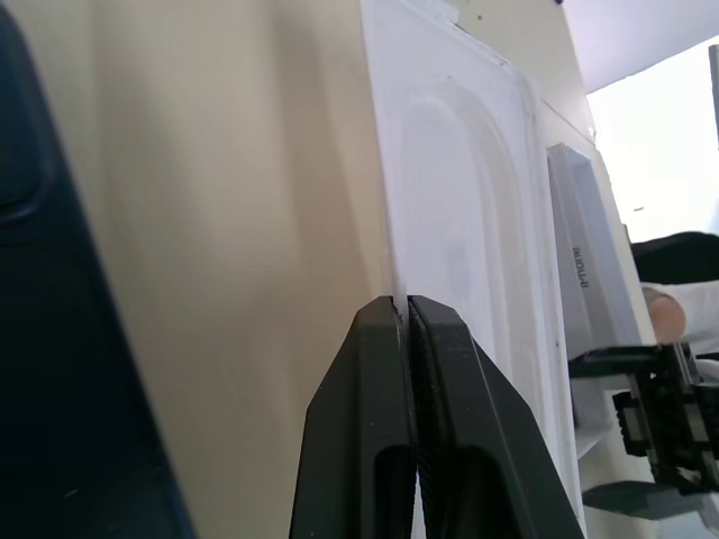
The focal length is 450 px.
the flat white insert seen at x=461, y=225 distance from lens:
15.2 cm
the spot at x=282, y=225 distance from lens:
13.2 cm
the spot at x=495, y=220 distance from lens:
16.4 cm
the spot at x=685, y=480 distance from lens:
23.7 cm
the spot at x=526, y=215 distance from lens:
17.3 cm
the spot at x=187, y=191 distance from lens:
11.1 cm
